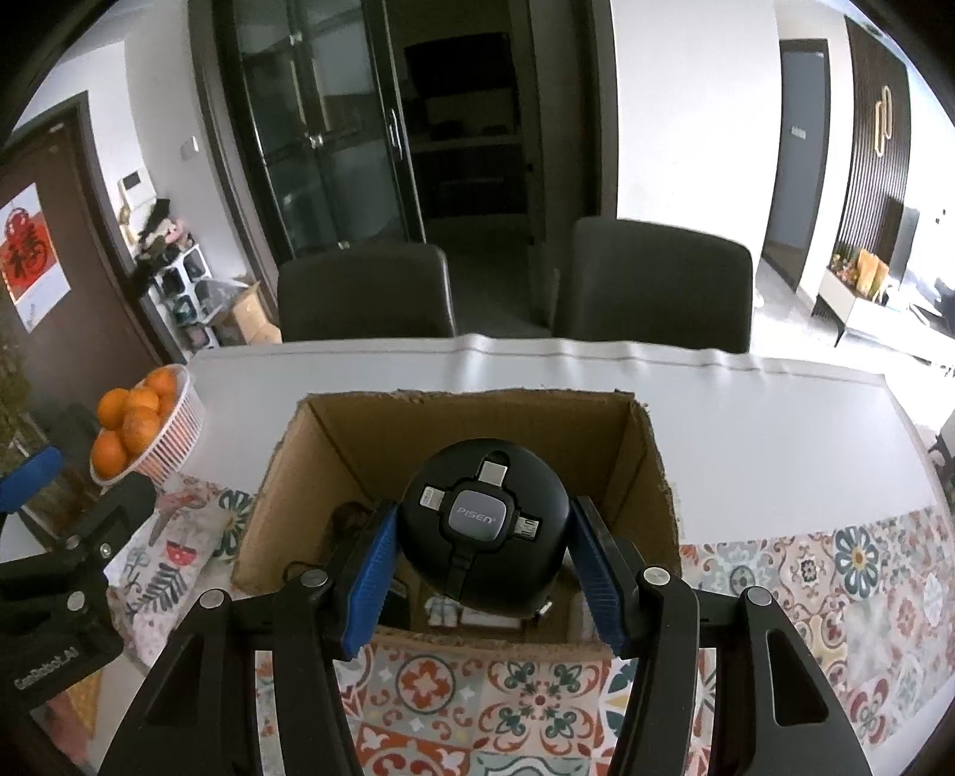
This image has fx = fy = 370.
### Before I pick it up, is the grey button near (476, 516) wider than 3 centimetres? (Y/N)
N.

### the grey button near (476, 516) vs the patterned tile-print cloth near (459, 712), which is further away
The patterned tile-print cloth.

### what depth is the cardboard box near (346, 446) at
28.5 centimetres.

